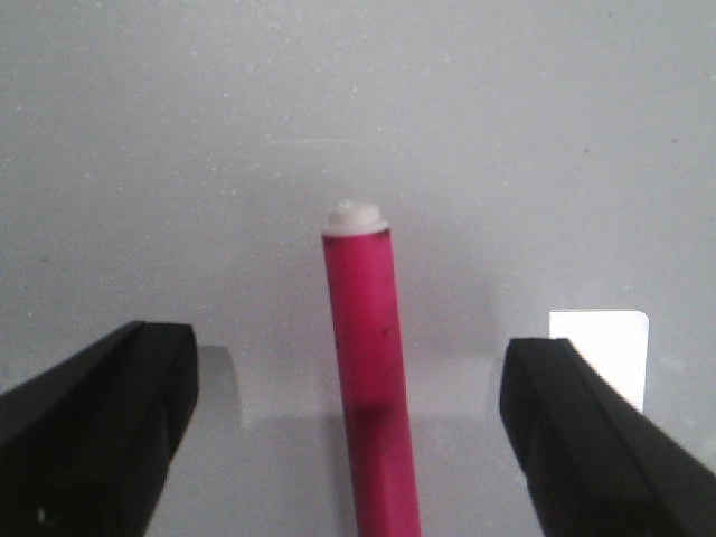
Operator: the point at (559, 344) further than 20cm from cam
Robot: No
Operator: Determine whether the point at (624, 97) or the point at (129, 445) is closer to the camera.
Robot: The point at (129, 445)
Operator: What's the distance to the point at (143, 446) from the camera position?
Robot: Around 7.8cm
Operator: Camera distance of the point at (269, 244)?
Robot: Around 13.2cm
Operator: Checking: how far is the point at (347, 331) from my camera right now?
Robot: Around 12.3cm
